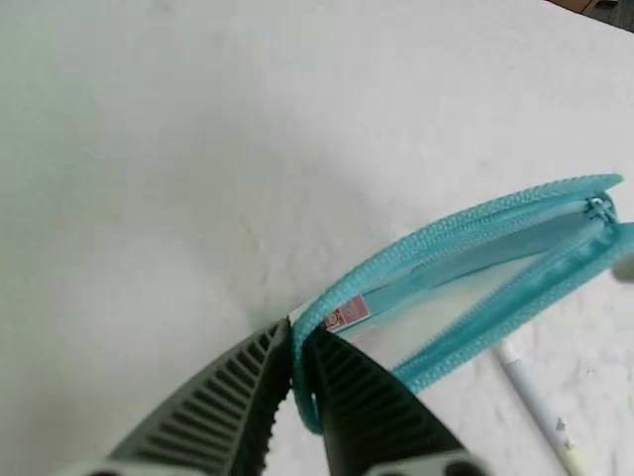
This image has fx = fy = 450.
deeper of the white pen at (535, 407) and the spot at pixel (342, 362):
The white pen at (535, 407).
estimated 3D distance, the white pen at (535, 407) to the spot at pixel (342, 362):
24.8 cm.
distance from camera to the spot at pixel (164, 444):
9.0 cm.
